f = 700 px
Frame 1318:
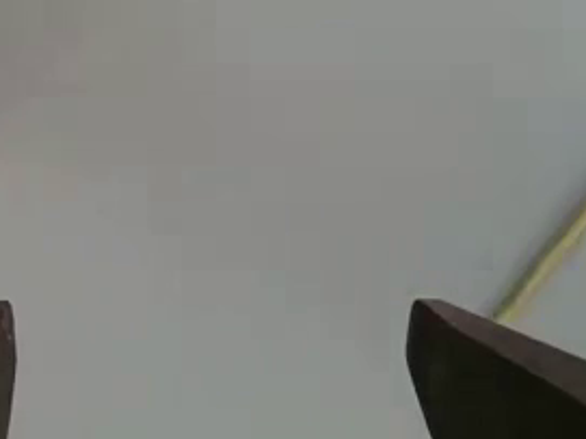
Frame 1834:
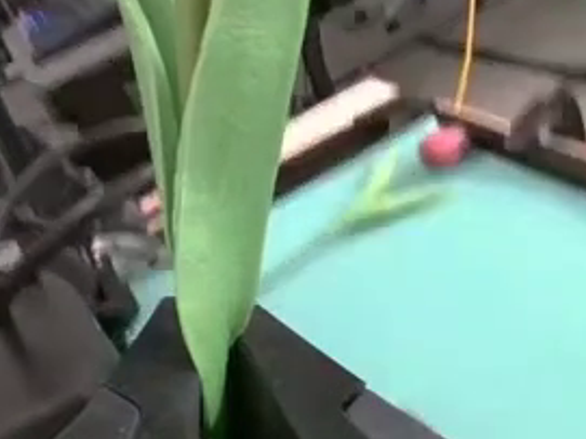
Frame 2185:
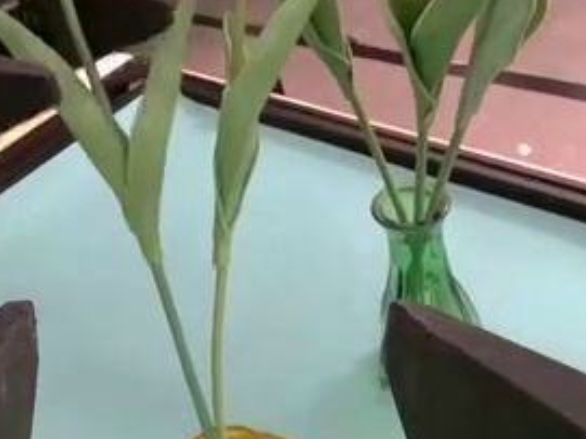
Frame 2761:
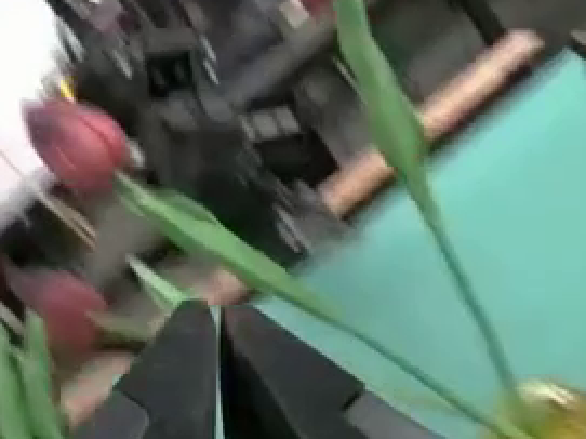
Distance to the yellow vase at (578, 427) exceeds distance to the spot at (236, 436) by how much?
8.5in.
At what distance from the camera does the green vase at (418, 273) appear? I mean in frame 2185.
14.4in.
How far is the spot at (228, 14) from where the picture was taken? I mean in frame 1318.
10.5in.
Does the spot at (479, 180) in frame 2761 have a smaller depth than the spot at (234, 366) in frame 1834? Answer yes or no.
No.
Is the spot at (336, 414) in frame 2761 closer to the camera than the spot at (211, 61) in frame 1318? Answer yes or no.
Yes.
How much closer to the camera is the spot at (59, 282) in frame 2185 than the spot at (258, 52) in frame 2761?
23.0in.
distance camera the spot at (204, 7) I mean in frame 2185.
119.2in.
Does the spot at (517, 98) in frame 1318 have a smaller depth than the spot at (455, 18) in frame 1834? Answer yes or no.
Yes.
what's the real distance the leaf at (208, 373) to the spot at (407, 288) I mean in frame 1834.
17.7in.
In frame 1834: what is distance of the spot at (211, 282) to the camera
3.6in.
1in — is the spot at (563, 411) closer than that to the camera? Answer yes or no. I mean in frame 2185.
No.
